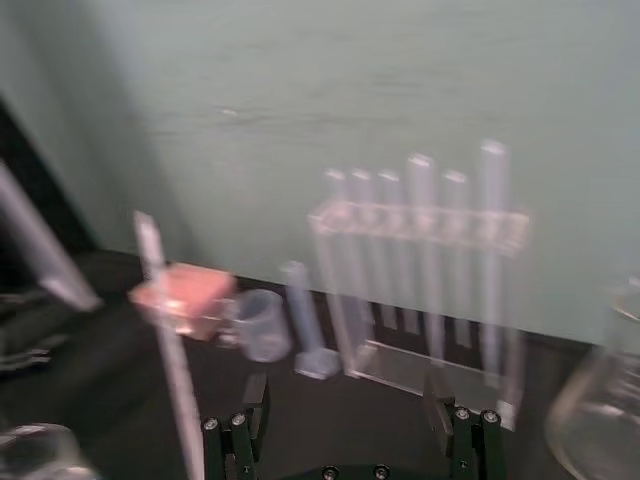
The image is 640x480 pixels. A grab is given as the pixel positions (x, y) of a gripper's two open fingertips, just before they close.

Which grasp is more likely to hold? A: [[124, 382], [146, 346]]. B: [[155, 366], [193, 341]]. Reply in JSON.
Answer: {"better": "B", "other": "misses"}

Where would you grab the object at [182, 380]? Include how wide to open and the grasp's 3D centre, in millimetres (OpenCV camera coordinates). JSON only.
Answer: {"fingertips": [[162, 374], [181, 338]], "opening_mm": 42, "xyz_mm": [-134, 98, 349]}

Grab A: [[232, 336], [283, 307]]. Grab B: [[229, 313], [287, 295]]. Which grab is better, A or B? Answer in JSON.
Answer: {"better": "A", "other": "slips"}

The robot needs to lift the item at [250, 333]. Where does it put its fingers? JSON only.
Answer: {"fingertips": [[229, 338], [291, 312]]}

